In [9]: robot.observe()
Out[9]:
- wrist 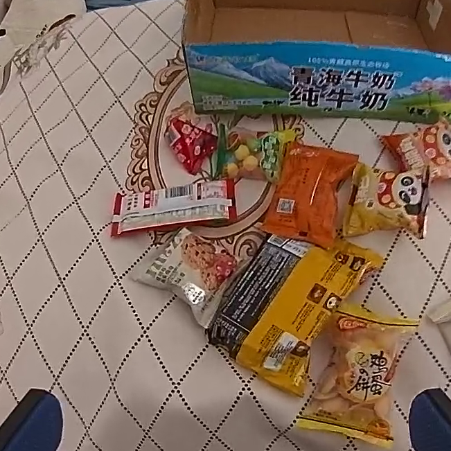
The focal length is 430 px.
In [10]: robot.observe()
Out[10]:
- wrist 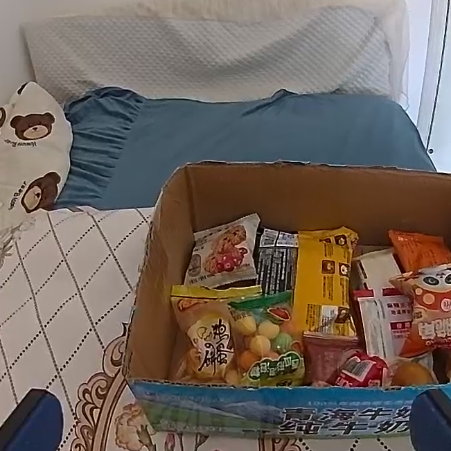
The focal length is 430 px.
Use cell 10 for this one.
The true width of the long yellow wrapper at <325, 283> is 2.1 inches.
